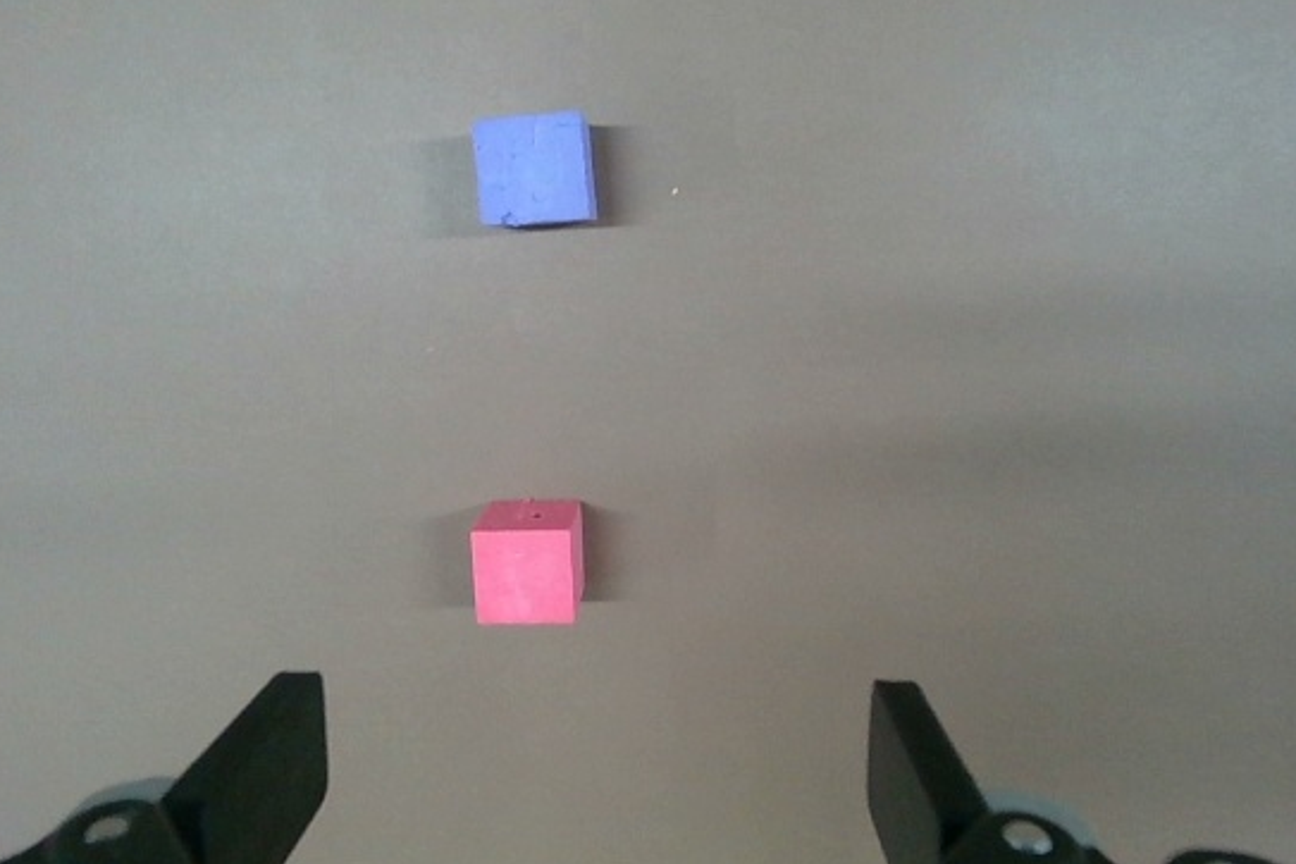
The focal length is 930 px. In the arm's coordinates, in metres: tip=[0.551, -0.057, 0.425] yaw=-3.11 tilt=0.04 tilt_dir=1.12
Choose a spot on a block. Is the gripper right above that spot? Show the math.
Block: pixel (523, 540)
Going straight down, the gripper lands at: (653, 397)
Error right in the picture ≈ -0.076 m
Error up in the picture ≈ -0.078 m
Picture right, in the arm's axes = (cos(yaw), sin(yaw)) = (cos(-3.11), sin(-3.11)) = (-1.000, -0.032)
Picture up, in the arm's axes = (-sin(yaw), cos(yaw)) = (0.032, -1.000)
Move = error right · picture right + error up · picture up = -0.076 · (-1.000, -0.032) + (-0.078) · (0.032, -1.000) = (0.074, 0.080) m
Goal = tip + move = (0.551, -0.057) + (0.074, 0.080) = (0.625, 0.023) m
Length of the move = √(0.074² + 0.080²) = 0.109 m
Lined up (within 0.02 m)? 0.109 ≥ 0.02, so no
